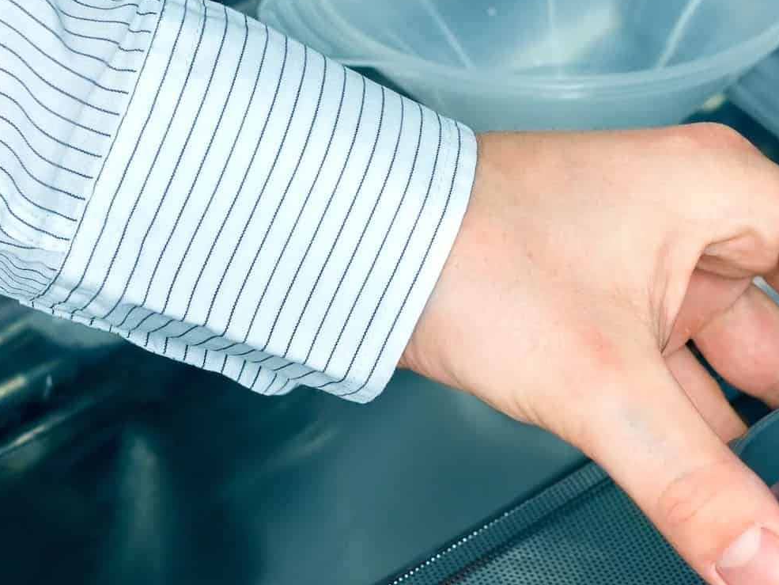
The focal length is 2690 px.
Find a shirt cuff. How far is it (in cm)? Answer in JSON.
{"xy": [264, 210], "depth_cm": 62.0}
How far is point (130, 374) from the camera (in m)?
0.77
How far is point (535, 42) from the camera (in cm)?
83.7
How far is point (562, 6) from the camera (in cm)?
84.1
